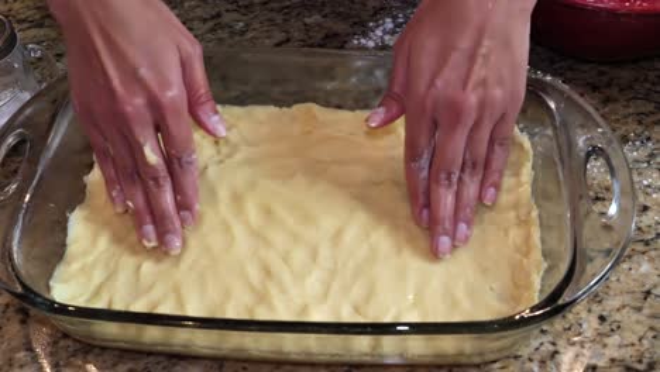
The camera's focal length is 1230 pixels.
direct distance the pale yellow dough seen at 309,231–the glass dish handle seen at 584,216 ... 16.9 cm
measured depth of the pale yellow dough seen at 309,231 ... 76.7 cm
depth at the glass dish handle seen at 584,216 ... 74.2 cm
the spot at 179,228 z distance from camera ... 74.9 cm
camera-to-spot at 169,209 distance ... 73.7 cm
